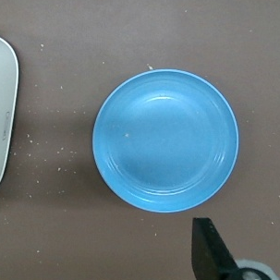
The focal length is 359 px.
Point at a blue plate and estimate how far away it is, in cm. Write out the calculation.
Location: (164, 140)
Edges: (92, 141), (239, 141)
Apparent size = 239 − 92 = 147 px
Physical size ≈ 20.0 cm
Depth = focal length × physical size / apparent size = 359 × 20.0 / 147 = 48.8 cm
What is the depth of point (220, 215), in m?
0.520
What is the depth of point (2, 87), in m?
0.428
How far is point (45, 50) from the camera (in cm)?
50.4
